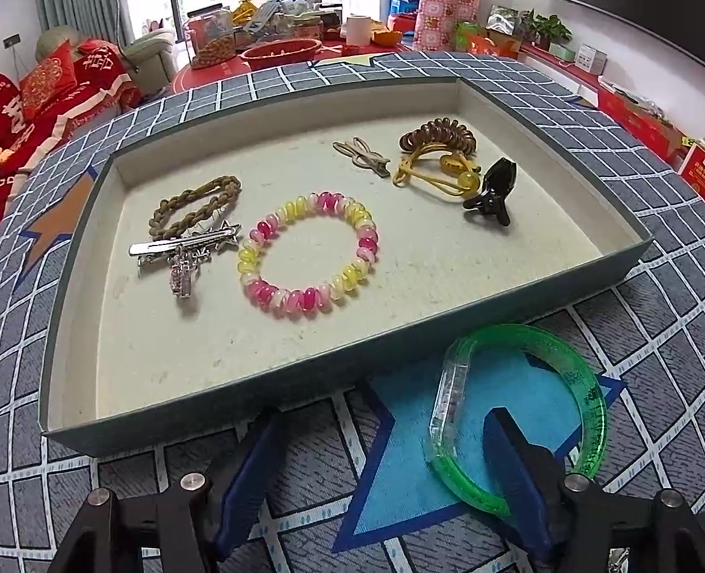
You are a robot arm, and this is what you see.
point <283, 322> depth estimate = 14.4 cm.
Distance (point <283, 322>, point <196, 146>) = 17.3 cm.
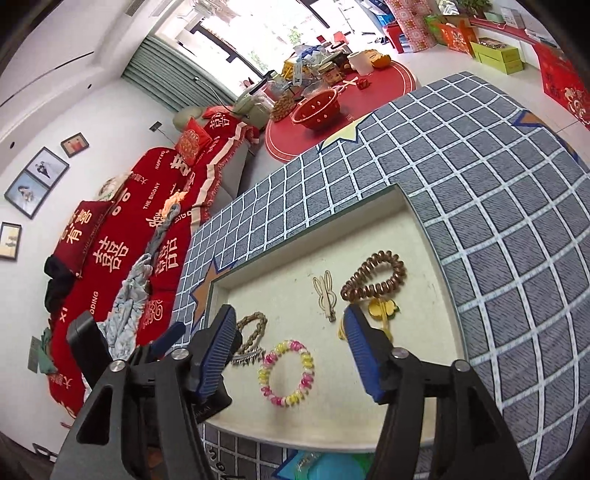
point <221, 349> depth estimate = 9.0 cm.
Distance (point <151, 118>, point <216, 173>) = 201.7 cm.
